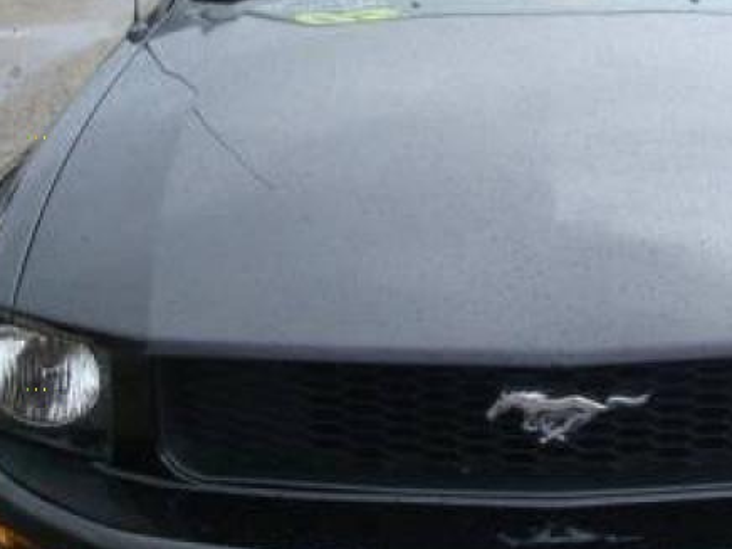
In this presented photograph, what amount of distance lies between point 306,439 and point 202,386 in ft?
0.54

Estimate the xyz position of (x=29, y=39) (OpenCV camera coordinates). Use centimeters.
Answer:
(-192, -135, 1028)

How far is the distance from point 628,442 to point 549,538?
0.17 meters

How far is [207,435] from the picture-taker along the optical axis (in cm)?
252

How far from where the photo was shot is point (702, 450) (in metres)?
2.40

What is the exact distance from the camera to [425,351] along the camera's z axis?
2369 millimetres

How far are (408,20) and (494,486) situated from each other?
4.33 ft

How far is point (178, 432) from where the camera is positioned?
253 cm

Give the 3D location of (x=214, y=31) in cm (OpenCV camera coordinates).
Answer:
(-30, -49, 357)

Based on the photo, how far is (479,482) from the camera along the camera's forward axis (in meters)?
2.41

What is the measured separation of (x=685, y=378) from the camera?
2.37 meters

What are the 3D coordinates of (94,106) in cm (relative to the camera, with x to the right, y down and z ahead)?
(-49, -31, 325)

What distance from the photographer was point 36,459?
263cm

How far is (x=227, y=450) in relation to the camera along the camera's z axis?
99.1 inches

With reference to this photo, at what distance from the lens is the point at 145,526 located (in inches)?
97.3

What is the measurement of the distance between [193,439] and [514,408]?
47 centimetres
